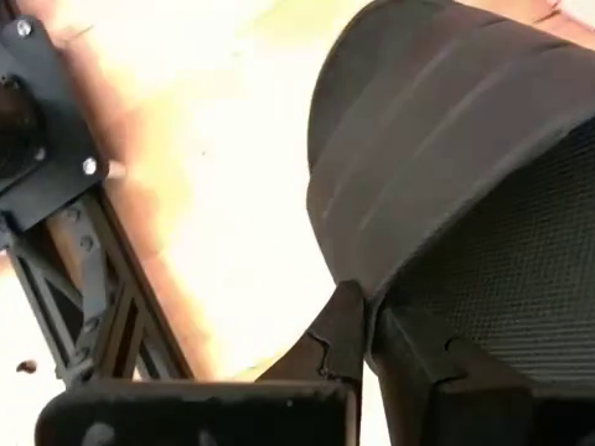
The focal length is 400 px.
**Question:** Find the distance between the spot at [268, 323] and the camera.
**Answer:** About 0.250 metres

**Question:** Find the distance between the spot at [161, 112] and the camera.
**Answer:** About 0.273 metres

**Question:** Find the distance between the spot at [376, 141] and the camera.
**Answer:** About 0.122 metres

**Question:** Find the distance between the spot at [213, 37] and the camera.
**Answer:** About 0.263 metres

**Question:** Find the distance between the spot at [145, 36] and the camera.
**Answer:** About 0.277 metres

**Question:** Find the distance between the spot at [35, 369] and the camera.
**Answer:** About 0.296 metres

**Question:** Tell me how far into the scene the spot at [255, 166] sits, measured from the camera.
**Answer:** About 0.253 metres

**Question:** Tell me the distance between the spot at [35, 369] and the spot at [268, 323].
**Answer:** About 0.183 metres

